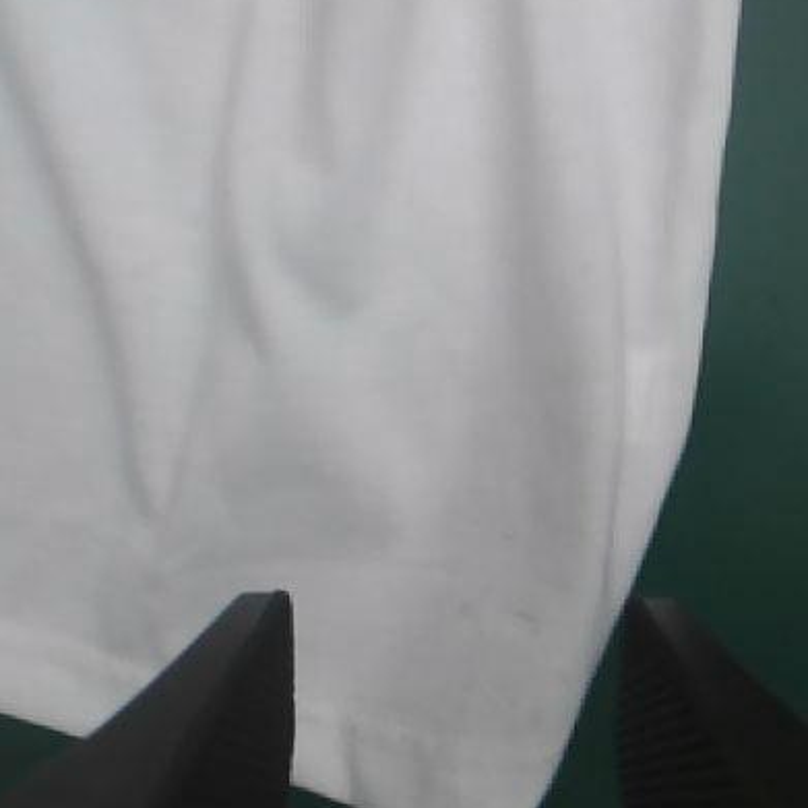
1. Estimate the straight-line distance from the gripper tips to the white T-shirt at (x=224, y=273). I need it in mm. Reply in plain English.
120 mm away.
